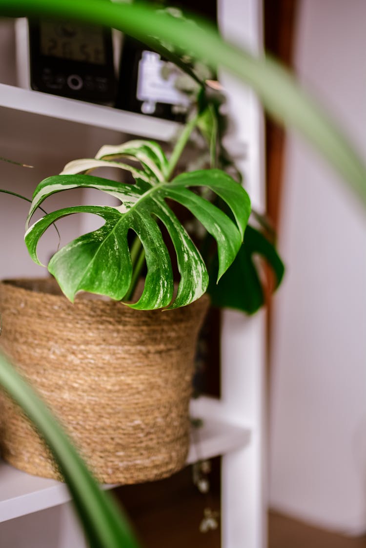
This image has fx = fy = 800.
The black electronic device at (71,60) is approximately 83 mm in width.
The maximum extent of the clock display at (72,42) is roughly 70 mm.
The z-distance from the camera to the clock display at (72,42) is 846 mm.
